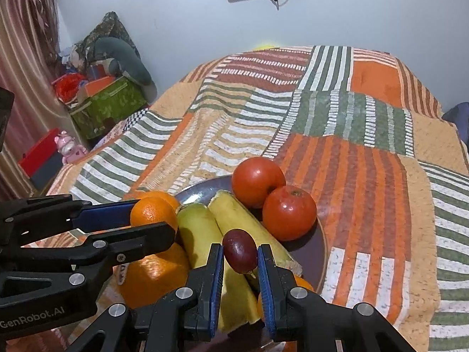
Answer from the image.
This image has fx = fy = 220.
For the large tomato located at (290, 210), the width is 2 inches.
